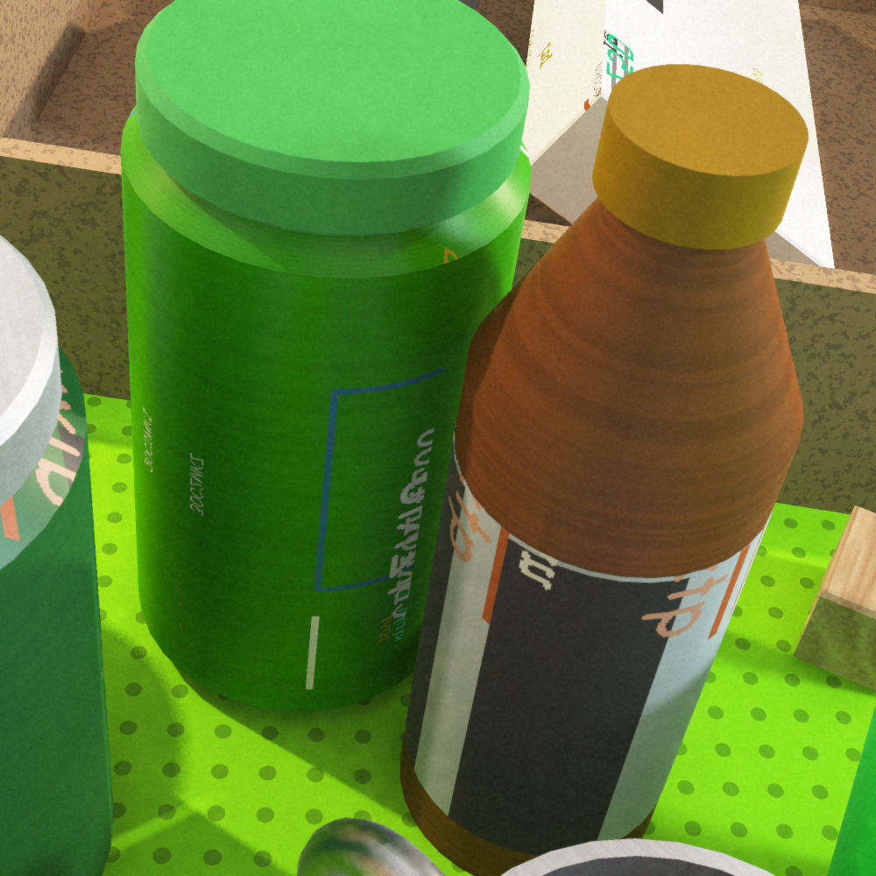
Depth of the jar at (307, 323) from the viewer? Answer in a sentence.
It's 26.1 centimeters away.
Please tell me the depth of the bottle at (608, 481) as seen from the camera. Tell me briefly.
Close to 23.7 centimeters.
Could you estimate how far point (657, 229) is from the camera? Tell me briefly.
Roughly 21.9 centimeters from the viewpoint.
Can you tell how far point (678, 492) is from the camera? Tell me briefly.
About 23.7 centimeters.
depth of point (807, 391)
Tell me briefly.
Close to 38.6 centimeters.
